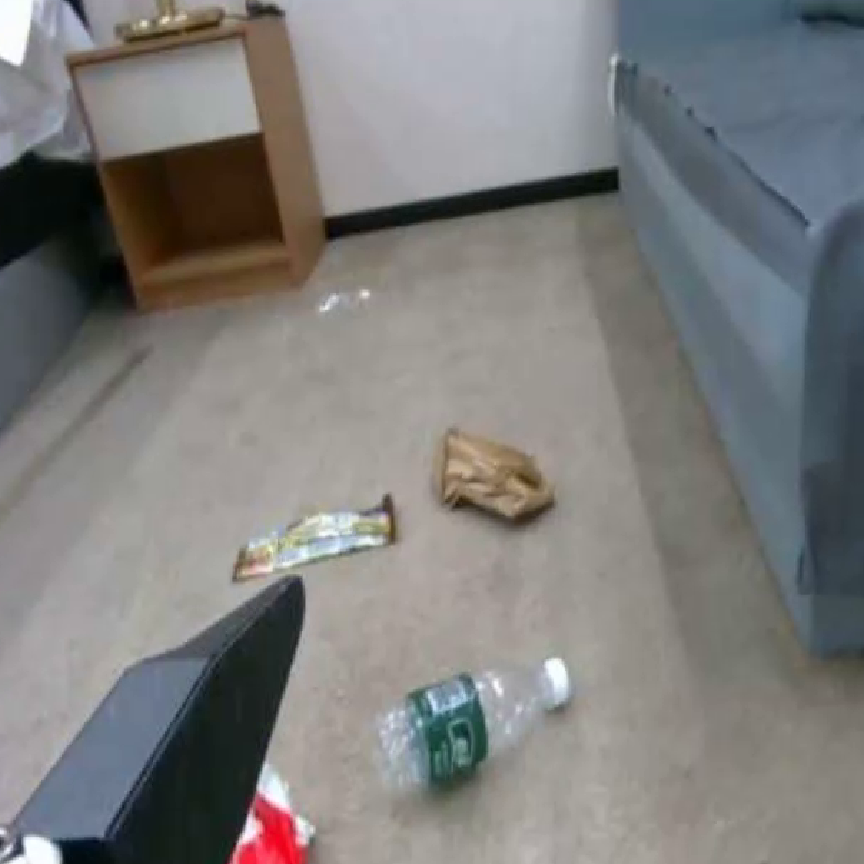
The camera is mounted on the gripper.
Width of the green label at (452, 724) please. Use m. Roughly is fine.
0.05 m
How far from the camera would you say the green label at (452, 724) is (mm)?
575 mm
